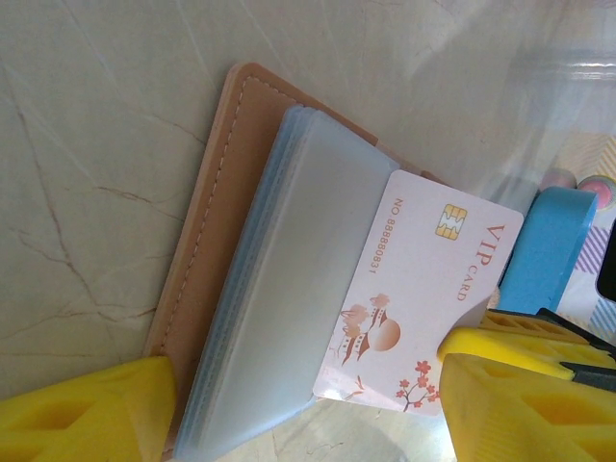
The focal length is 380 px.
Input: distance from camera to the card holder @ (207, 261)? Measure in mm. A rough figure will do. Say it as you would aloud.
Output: Ninety-two millimetres.
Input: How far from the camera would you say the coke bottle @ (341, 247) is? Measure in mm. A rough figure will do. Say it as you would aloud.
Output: Not in the image.
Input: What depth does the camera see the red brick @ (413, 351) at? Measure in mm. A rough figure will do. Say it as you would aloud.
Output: No red brick in this image.
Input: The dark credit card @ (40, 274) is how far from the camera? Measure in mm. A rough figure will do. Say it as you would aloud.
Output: No dark credit card in this image.
